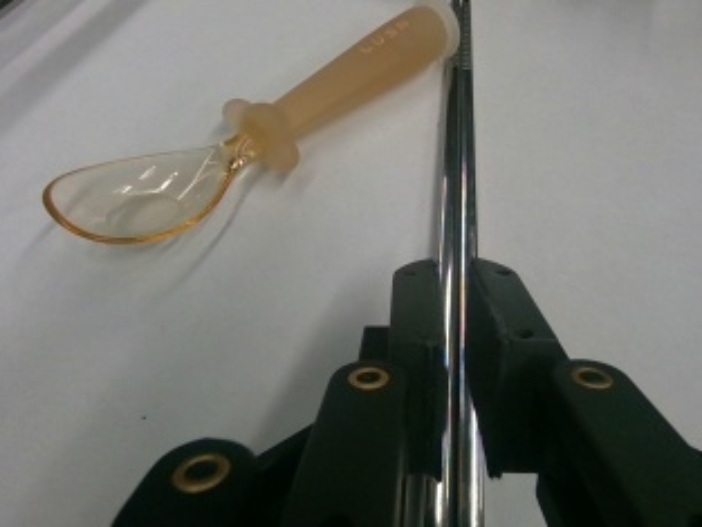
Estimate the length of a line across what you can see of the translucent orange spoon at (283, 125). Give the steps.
Physical span ≈ 13.3 cm
Opposite edges: (69, 229), (456, 42)
Span in pixels = sqrt((456 - 69)^2 + (229 - 42)^2) = 430 px
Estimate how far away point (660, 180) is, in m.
0.161
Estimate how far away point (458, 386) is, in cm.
9.4
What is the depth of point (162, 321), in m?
0.115
